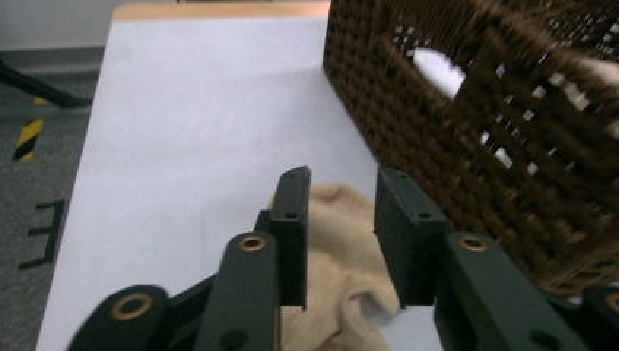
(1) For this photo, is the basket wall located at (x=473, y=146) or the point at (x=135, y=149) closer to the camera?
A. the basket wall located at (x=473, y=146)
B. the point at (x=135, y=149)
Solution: A. the basket wall located at (x=473, y=146)
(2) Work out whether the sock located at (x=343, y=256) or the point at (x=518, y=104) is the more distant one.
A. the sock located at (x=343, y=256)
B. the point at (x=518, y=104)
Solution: A. the sock located at (x=343, y=256)
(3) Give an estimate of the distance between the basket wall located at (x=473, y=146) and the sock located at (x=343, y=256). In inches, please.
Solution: 3 inches
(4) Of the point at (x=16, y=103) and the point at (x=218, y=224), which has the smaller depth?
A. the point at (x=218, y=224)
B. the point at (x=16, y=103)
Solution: A. the point at (x=218, y=224)
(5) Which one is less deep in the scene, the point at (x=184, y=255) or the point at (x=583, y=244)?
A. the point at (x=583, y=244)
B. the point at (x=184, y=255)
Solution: A. the point at (x=583, y=244)
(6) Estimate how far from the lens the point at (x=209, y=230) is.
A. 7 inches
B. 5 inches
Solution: A. 7 inches
